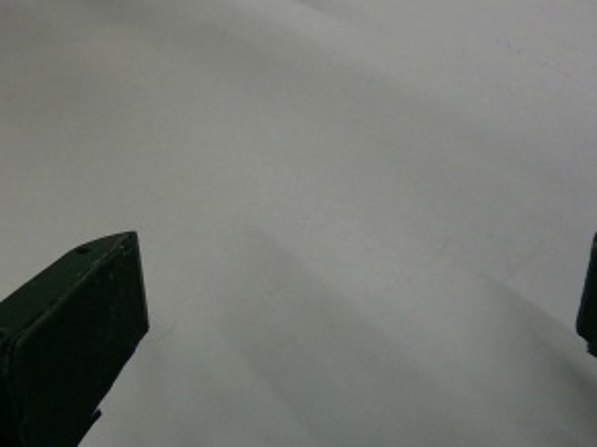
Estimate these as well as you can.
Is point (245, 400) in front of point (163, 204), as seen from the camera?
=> yep
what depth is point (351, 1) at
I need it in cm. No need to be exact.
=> about 19 cm
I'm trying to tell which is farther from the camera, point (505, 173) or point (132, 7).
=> point (132, 7)
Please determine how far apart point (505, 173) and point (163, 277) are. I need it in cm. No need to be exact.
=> about 11 cm
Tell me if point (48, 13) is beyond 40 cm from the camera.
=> nope
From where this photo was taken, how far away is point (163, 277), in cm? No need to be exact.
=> about 13 cm
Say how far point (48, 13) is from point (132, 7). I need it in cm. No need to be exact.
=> about 4 cm
